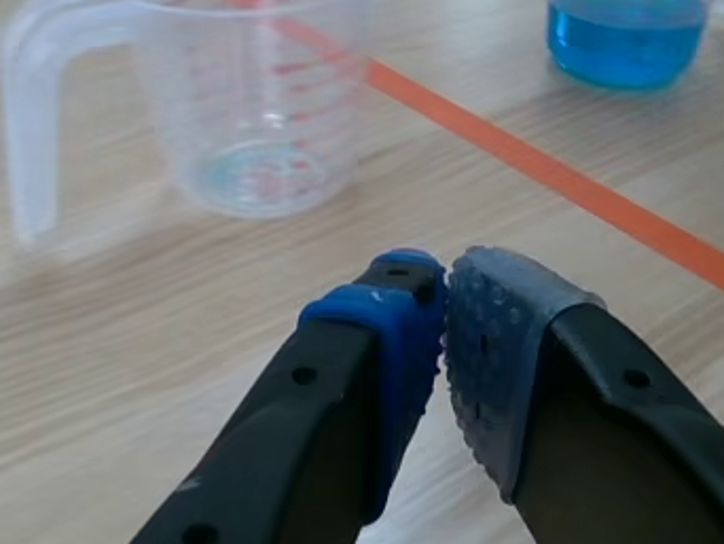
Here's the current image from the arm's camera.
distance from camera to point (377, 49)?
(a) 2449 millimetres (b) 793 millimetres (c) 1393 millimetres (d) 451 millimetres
d
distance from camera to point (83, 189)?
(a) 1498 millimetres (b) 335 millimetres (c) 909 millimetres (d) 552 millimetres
b
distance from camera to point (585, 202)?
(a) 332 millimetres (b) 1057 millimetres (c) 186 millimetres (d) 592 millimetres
a
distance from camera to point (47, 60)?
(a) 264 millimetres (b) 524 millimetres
a
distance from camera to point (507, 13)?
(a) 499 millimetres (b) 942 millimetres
a
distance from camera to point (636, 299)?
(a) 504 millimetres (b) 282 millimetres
b
